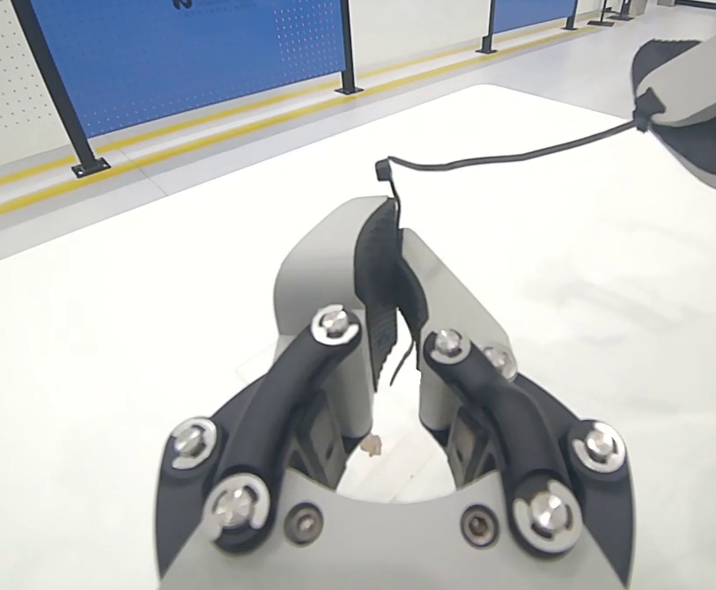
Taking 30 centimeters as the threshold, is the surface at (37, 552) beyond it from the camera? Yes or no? no
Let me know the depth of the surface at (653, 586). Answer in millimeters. 183 millimeters
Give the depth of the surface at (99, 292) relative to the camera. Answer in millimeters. 355 millimeters
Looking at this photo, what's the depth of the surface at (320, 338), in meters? 0.091 meters
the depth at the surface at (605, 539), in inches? 2.5 inches
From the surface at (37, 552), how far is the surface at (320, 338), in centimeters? 22.3 centimeters
